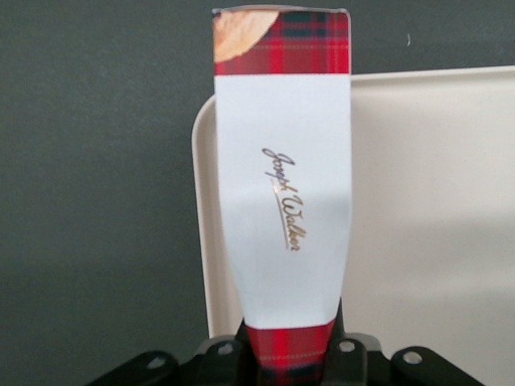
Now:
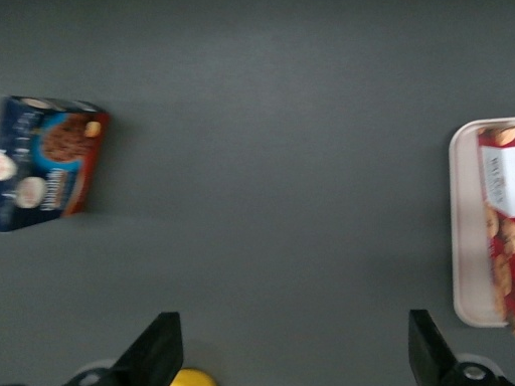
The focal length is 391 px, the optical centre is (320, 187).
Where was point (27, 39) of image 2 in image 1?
out of view
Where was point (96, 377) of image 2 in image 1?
on the gripper
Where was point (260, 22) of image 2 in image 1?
out of view
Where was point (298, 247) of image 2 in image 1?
out of view
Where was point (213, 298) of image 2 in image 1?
out of view
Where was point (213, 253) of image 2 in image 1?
out of view
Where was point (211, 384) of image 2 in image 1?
out of view
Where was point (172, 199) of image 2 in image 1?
out of view
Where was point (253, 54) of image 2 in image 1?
out of view
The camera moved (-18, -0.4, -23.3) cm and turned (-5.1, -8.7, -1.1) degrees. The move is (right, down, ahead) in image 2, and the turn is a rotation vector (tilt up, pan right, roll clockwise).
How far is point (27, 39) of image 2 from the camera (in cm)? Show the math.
In image 1: out of view, so can't triangulate
Depth: about 50.4 cm
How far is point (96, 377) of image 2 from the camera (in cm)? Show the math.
In image 1: it moves with the camera, so can't triangulate
Depth: about 10.5 cm
